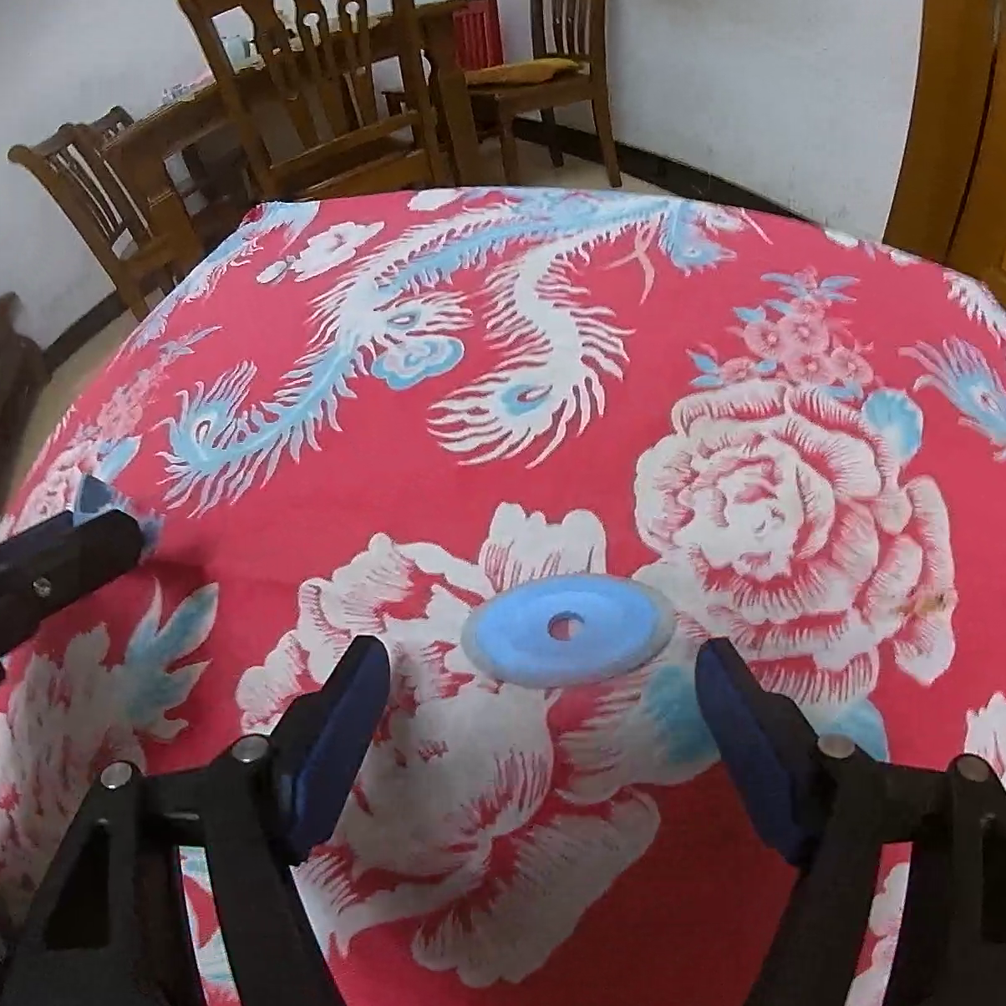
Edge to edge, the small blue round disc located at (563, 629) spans 0.029 m.
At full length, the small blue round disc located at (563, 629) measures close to 0.056 m.
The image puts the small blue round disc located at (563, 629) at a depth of 0.129 m.
